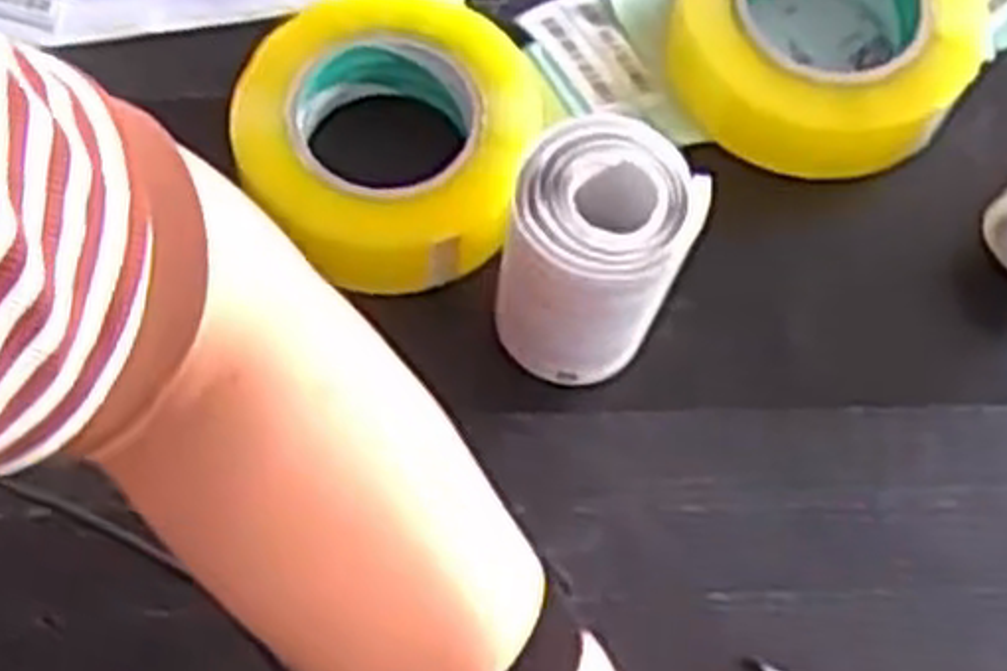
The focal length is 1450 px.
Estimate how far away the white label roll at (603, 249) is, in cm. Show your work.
Edges: (649, 126), (523, 369)
Physical span: about 10.8 cm
Span in the image = sqrt((649 - 523)^2 + (369 - 126)^2) = 274 px
Distance = focal length * physical span / span in the image = 1450 * 10.8 / 274 = 57.2 cm
